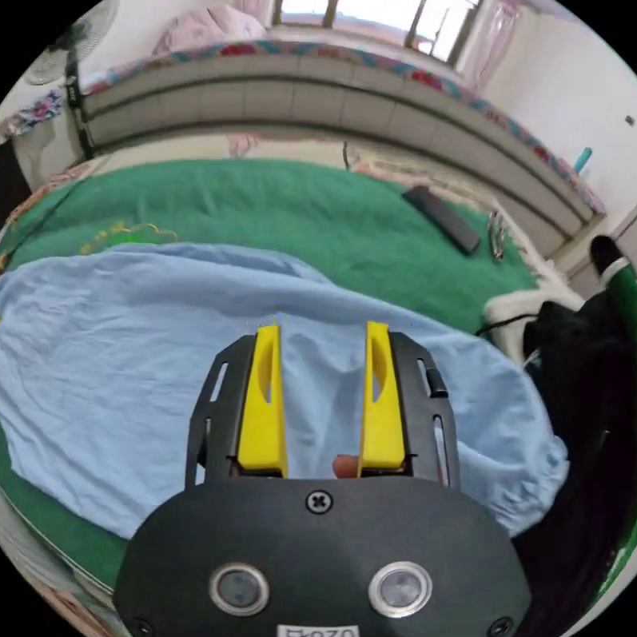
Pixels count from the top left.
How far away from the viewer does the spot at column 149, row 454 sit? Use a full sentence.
The distance from the camera to the spot at column 149, row 454 comes out to 17.0 centimeters.

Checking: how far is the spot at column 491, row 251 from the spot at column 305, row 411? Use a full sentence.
distance from the spot at column 491, row 251 to the spot at column 305, row 411 is roughly 53.9 centimeters

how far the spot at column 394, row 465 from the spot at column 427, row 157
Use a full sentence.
The Euclidean distance from the spot at column 394, row 465 to the spot at column 427, row 157 measures 145.2 centimeters.

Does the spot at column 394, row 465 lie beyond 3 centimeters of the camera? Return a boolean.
True

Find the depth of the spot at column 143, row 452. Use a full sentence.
From the viewpoint of this photo, the spot at column 143, row 452 is 16.9 centimeters away.

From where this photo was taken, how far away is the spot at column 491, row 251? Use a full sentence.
The spot at column 491, row 251 is at a depth of 42.6 centimeters.

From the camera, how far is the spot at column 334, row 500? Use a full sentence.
The distance from the camera to the spot at column 334, row 500 comes out to 4.2 centimeters.

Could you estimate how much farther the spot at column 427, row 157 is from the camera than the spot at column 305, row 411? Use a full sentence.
Behind the spot at column 305, row 411, at a greater camera distance, sits the spot at column 427, row 157, by 77.9 centimeters.

